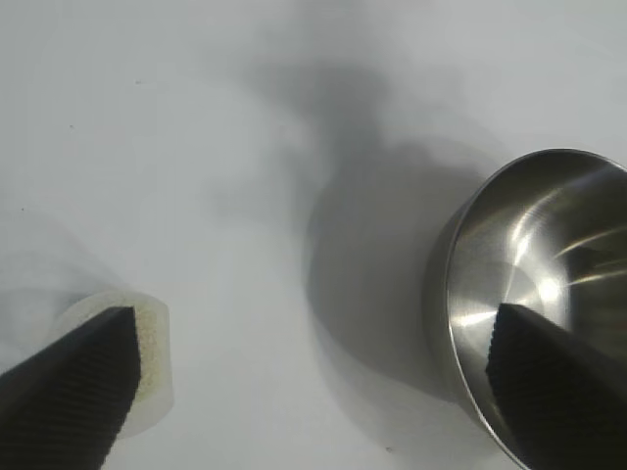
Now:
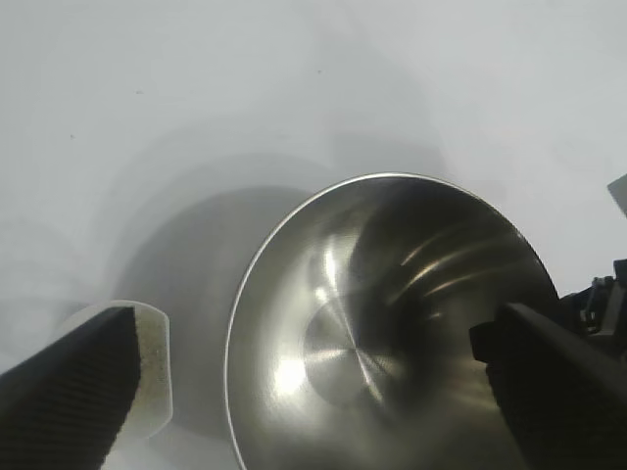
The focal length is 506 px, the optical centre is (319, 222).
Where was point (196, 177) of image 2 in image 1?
[197, 168]
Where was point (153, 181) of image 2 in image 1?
[154, 172]
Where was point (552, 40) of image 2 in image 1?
[556, 30]
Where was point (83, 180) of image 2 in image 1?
[84, 171]
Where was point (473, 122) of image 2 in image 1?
[477, 113]
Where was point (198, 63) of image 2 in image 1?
[199, 52]
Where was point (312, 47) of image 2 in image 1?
[314, 36]
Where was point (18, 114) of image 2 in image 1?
[17, 103]
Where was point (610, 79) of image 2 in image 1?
[616, 70]
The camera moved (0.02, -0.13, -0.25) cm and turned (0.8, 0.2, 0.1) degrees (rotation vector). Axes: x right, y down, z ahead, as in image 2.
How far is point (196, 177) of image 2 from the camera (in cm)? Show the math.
In image 1: (197, 168)
Lens distortion: small
Corrected for the turn = (197, 168) rotated by (-0.8, -0.2, -0.1) degrees = (195, 175)
Shift in y = 175 - 177 = -2 px, too small to triangulate
Depth ≈ 36.0 cm
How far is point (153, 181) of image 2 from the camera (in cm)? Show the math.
In image 1: (154, 172)
Lens distortion: small
Corrected for the turn = (154, 172) rotated by (-0.8, -0.2, -0.1) degrees = (152, 179)
Shift in y = 179 - 181 = -2 px, too small to triangulate
Depth ≈ 35.1 cm
